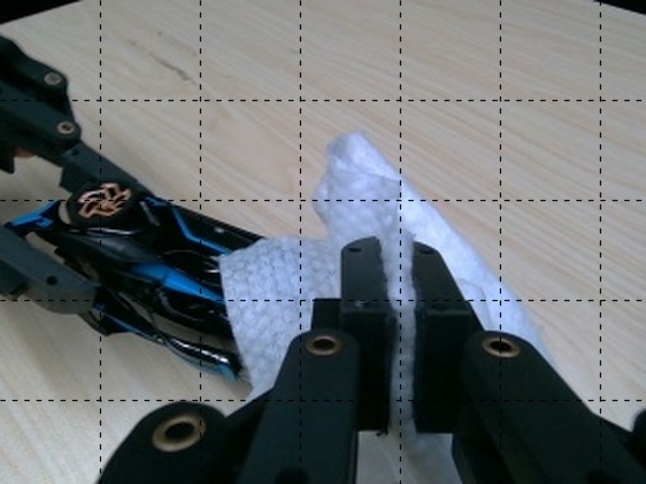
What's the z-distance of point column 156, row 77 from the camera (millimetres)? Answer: It's 329 mm away.
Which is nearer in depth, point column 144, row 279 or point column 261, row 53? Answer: It's point column 144, row 279.
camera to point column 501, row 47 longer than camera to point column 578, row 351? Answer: yes
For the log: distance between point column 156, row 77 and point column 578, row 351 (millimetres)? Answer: Roughly 321 mm.
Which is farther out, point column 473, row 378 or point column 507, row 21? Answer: Point column 507, row 21 is farther.
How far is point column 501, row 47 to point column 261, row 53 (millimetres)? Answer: I get 190 mm.
